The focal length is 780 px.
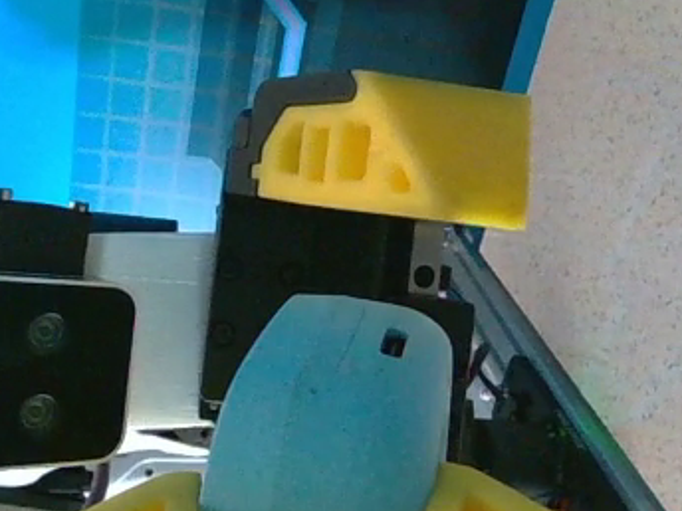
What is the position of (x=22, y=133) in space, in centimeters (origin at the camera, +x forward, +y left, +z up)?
(72.7, 30.6, 11.7)

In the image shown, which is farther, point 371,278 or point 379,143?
point 371,278

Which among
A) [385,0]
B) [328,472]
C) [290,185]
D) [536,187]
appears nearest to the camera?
[328,472]

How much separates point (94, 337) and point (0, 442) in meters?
0.029

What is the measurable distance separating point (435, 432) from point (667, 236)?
449 mm

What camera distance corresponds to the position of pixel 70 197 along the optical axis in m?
0.764

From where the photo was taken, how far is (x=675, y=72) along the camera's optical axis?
503 millimetres

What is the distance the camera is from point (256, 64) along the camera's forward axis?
73.4cm

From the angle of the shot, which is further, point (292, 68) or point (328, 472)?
point (292, 68)

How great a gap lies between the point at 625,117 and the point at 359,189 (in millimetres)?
465

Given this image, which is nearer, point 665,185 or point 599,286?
point 665,185

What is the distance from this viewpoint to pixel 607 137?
57.1 cm

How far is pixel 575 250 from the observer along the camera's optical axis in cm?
59.9

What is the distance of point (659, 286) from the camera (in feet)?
1.642

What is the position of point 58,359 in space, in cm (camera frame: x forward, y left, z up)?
(16.8, 6.2, -2.3)

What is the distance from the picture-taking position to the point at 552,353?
2.066 ft

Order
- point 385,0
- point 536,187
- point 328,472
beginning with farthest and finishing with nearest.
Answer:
1. point 385,0
2. point 536,187
3. point 328,472

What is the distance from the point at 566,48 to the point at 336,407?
613 mm

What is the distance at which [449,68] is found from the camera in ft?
2.513

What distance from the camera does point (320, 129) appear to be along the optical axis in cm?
14.8

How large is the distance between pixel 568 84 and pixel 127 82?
1.302 ft

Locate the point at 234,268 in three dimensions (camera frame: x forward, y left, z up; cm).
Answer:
(18.6, 2.6, -0.3)

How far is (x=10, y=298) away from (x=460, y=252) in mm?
686
